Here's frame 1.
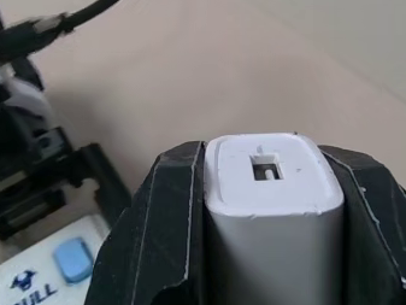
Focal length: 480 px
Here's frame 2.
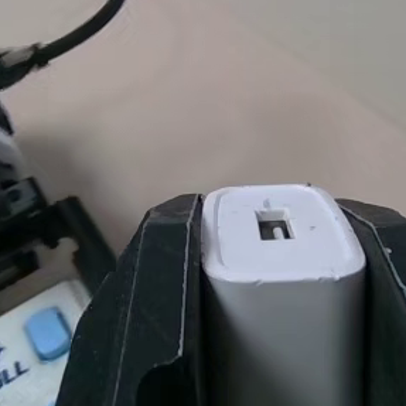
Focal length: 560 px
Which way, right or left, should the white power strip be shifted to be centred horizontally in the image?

Right.

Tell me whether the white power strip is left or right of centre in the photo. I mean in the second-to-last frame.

Left.

